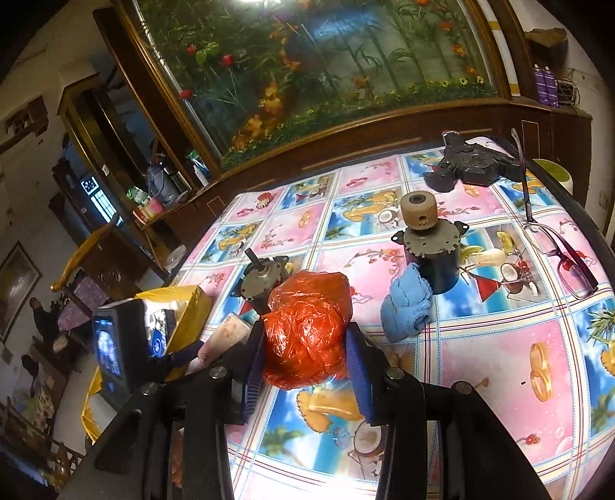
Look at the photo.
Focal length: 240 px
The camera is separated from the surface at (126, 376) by eleven centimetres.
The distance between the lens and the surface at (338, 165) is fifty-seven centimetres.
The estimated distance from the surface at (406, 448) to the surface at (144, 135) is two hundred fifty-eight centimetres.
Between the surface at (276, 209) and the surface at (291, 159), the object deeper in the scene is the surface at (291, 159).
